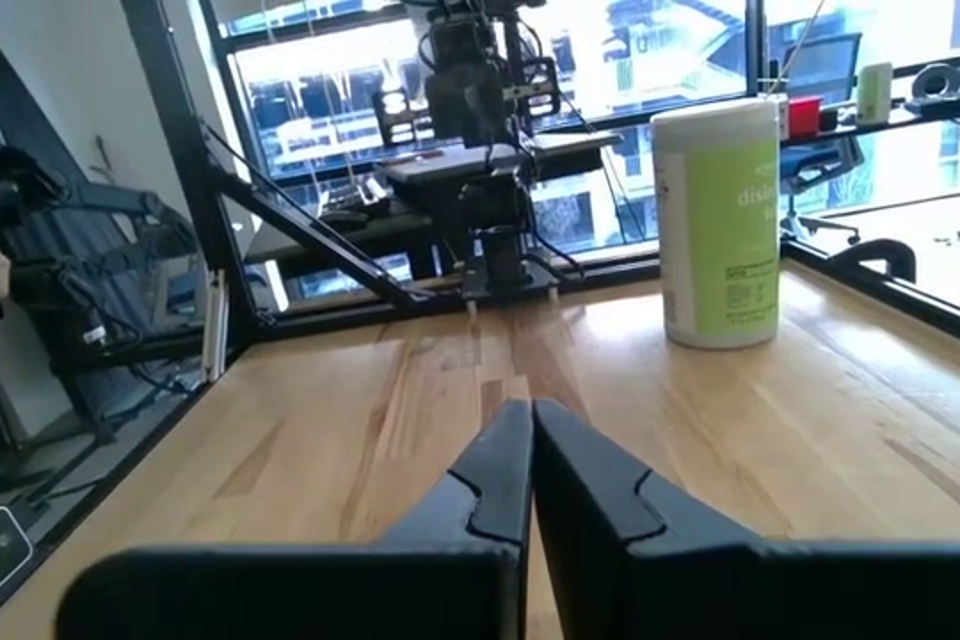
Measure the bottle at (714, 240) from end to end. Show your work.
Physical size ~ 21.0 cm
Endpoints: (714, 105), (714, 347)
Apparent size = 347 - 105 = 242 px
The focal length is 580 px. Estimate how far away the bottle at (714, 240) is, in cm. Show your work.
Distance from the camera = focal length * physical size / apparent size = 580 * 21.0 / 242 = 50.3 cm
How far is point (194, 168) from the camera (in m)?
0.69
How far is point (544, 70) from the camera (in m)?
0.56
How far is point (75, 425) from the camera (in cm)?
262.0
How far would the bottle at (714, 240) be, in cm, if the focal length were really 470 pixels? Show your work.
Distance from the camera = focal length * physical size / apparent size = 470 * 21.0 / 242 = 40.8 cm
